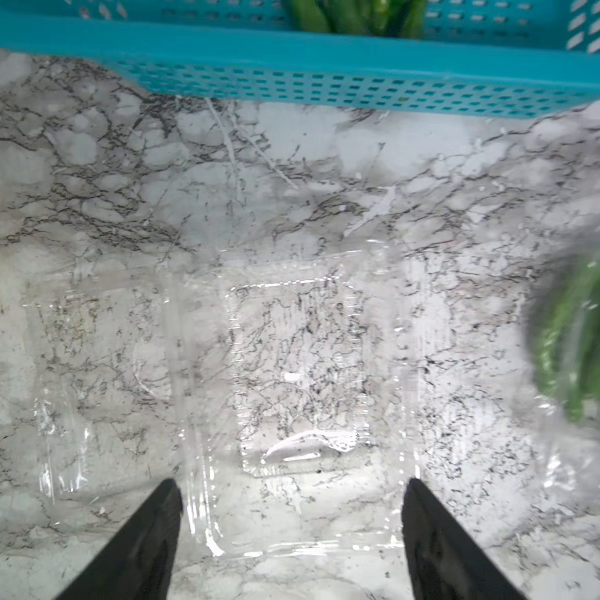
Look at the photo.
Operator: Give the vertical distance between the gripper's pointing direction and the teal basket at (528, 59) in the hand-mounted camera view. Answer in a sentence.
Robot: Move 0.11 meters up.
Operator: Left/right offset of the teal basket with respect to the end effector? Tell me briefly.
Robot: 0.10 meters right or so.
Operator: what's the forward distance to the teal basket from the fingertips along the approach axis
Tell me briefly.
Robot: 0.10 meters or so.
